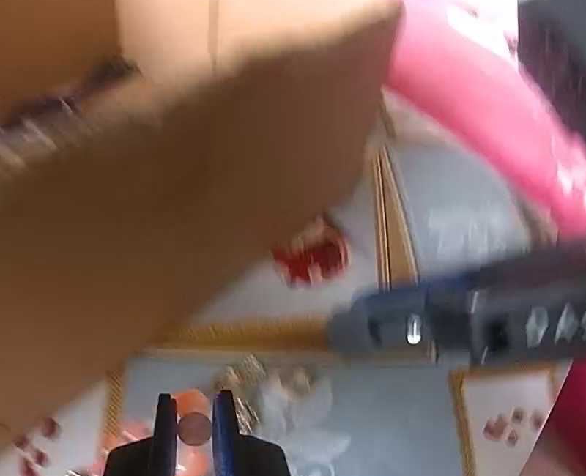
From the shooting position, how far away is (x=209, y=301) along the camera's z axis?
18.9 centimetres

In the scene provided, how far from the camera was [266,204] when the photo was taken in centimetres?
17.9

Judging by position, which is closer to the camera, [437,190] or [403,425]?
[403,425]

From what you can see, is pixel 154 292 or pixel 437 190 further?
pixel 437 190

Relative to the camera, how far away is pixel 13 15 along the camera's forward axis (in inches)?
9.01

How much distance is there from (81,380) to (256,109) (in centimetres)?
11.2

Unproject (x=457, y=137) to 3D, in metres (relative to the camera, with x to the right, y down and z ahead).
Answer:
(0.119, -0.073, 0.303)

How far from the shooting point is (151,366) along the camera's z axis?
0.165 meters

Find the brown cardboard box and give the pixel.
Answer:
[41,217]

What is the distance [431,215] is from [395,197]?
2.3 cm

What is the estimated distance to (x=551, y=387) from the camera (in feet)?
0.650

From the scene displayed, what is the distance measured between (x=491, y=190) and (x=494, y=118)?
0.326 ft

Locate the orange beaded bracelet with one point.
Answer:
[196, 429]

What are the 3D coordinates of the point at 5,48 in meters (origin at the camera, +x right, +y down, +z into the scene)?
(-0.181, -0.136, 0.238)

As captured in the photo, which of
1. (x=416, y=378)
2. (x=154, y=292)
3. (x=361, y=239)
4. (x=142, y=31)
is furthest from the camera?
(x=142, y=31)

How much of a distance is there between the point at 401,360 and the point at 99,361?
12.7 centimetres

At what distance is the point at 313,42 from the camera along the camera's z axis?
5.50 inches

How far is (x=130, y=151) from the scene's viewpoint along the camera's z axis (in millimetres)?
103

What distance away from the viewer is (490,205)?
0.260 meters
